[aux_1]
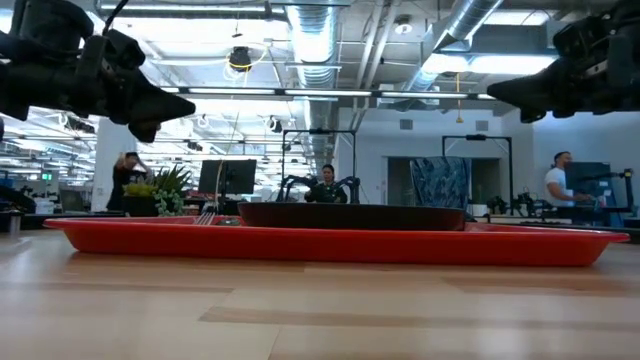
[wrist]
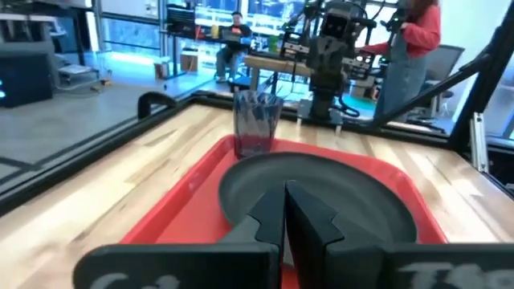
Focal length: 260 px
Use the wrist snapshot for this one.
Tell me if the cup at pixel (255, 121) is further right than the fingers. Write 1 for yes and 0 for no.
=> 0
